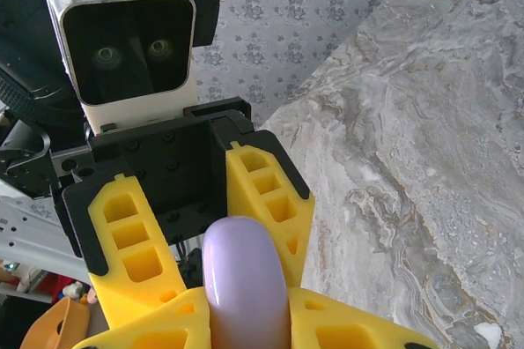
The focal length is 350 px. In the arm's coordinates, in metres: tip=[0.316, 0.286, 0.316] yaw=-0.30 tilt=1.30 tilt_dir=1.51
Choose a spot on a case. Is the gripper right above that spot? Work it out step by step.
Case: pixel (244, 292)
Where the gripper would land: (250, 306)
Error right in the picture: about 0.010 m
Error up in the picture: about -0.003 m
Picture right, in the arm's axes = (cos(yaw), sin(yaw)) = (cos(-0.30), sin(-0.30)) = (0.955, -0.296)
Picture up, in the arm's axes = (-sin(yaw), cos(yaw)) = (0.296, 0.955)
Move = error right * picture right + error up * picture up = 0.010 * (0.955, -0.296) + (-0.003) * (0.296, 0.955) = (0.009, -0.006) m
New position = tip + move = (0.316, 0.286) + (0.009, -0.006) = (0.325, 0.280) m
Distance to move = sqrt(0.009^2 + (-0.006)^2) = 0.011 m
Lined up (within 0.02 m)? 0.011 < 0.02, so yes
